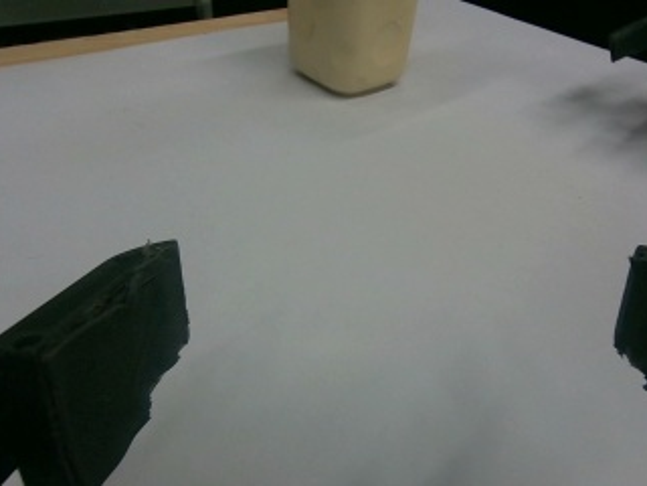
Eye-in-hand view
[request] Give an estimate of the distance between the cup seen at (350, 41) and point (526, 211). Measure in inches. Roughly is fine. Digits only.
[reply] 7
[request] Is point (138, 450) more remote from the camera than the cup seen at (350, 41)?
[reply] no
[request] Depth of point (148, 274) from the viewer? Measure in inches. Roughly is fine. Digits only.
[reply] 3
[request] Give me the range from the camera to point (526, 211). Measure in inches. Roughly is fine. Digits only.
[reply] 10
